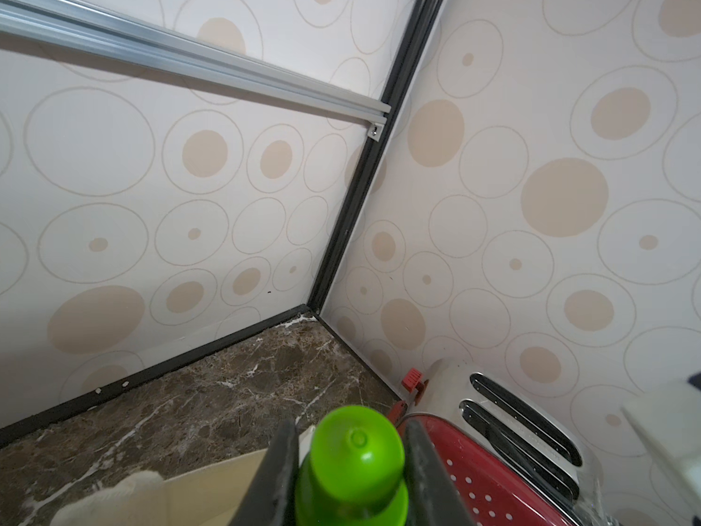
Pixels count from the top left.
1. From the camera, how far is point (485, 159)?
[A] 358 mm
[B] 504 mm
[B]
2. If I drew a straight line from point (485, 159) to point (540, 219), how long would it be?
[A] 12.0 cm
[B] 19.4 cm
[A]
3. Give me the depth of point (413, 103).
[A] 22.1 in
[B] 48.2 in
[A]
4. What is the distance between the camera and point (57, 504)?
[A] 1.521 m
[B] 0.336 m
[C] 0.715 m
[B]
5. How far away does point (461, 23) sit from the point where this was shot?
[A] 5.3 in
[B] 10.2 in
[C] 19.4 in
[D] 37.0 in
[C]
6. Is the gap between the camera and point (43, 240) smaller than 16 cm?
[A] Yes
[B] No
[B]
